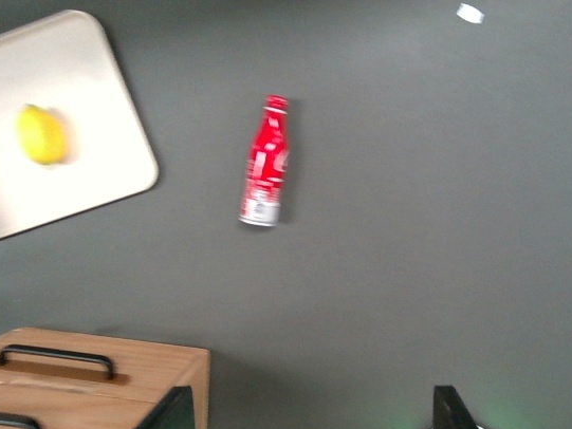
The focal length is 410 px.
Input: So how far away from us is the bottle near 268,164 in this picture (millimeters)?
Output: Around 588 mm
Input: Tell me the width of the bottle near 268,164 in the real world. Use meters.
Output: Around 0.055 m
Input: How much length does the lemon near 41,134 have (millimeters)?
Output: Around 82 mm
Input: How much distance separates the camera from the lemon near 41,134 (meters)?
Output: Around 0.581 m
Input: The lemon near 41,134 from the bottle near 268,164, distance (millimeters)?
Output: Around 329 mm
